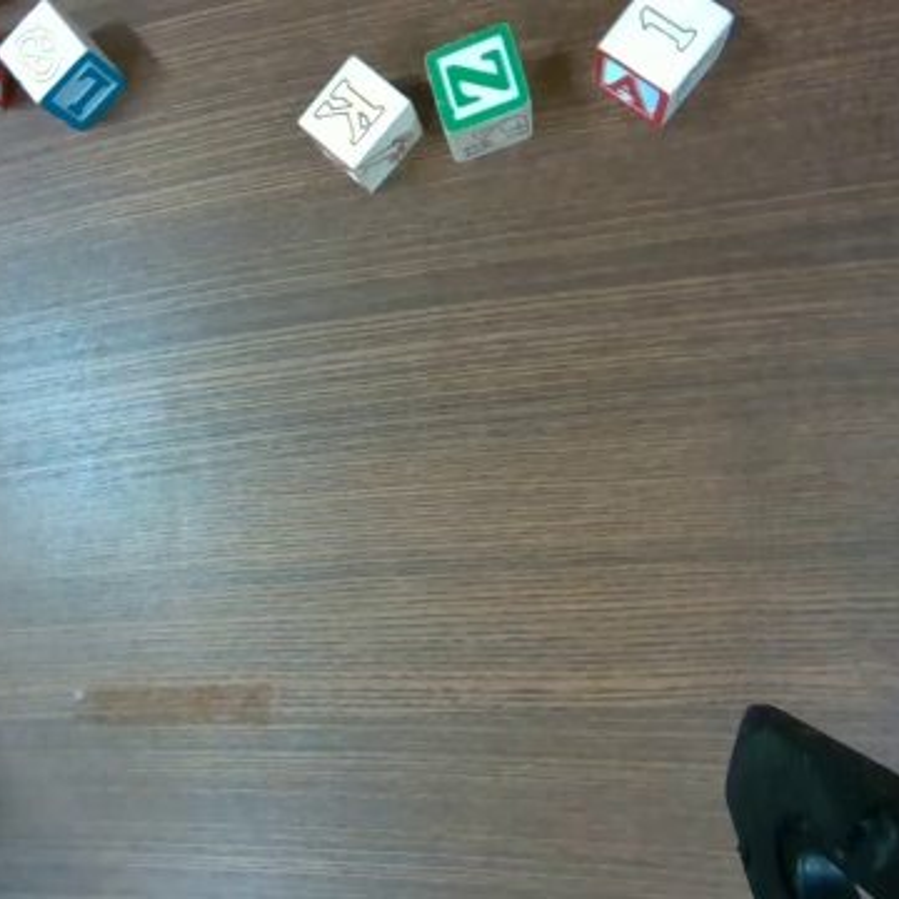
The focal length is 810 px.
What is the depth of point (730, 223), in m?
0.278
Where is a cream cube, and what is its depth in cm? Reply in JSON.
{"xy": [360, 121], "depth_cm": 28.0}
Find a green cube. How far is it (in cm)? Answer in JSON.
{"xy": [478, 66], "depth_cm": 27.0}
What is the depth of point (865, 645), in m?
0.269
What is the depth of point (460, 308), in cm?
30.2
